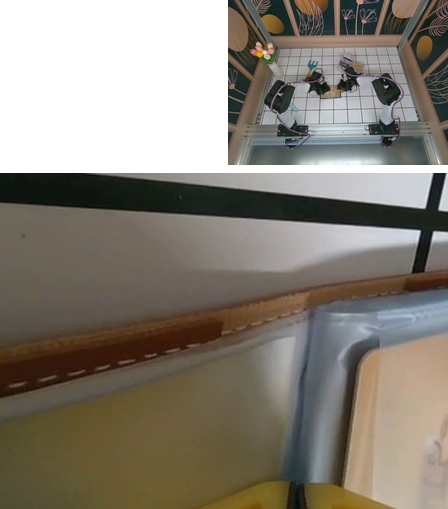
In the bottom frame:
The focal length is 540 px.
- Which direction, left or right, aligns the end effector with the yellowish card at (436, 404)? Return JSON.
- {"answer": "right"}
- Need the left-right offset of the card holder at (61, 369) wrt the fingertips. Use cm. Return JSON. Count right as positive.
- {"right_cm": -2.9}
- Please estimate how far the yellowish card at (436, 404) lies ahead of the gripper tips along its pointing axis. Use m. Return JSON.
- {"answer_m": 0.017}
